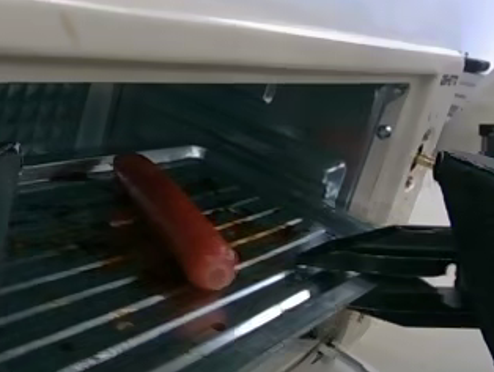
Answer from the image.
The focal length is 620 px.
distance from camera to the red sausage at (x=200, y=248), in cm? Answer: 23.1 cm.
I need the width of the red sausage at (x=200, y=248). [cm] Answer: 2.0 cm.
